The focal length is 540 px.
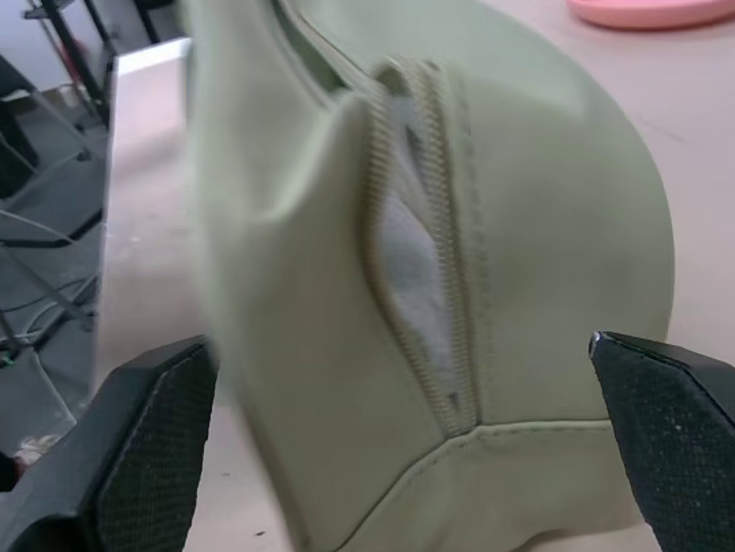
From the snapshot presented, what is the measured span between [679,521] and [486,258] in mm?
56

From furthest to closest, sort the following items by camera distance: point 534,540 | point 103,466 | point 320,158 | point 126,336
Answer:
point 126,336, point 534,540, point 320,158, point 103,466

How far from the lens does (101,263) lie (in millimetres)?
386

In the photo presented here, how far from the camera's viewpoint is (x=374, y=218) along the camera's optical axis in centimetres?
10.5

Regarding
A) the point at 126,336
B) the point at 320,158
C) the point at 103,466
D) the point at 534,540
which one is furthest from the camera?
the point at 126,336

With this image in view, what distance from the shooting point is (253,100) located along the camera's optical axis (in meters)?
0.108

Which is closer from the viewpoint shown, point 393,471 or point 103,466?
point 103,466

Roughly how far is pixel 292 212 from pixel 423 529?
0.082 metres

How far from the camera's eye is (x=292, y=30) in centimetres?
13.0

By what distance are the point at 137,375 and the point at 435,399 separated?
0.222 feet

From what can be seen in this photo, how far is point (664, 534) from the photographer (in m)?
0.078

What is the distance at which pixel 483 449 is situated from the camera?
4.98 inches

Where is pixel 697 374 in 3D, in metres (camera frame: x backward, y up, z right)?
(-0.075, -0.014, 0.046)

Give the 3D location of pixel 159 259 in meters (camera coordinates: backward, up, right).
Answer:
(-0.373, 0.011, -0.145)

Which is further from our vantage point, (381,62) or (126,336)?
(126,336)

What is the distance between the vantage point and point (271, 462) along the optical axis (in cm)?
9.5

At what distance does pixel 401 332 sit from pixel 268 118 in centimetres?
5.2

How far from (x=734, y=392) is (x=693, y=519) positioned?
18mm

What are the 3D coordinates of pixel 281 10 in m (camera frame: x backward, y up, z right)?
(-0.139, 0.068, -0.022)

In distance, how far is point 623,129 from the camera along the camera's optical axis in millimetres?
127

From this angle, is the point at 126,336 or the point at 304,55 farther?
the point at 126,336

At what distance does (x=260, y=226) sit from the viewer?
8.7 cm
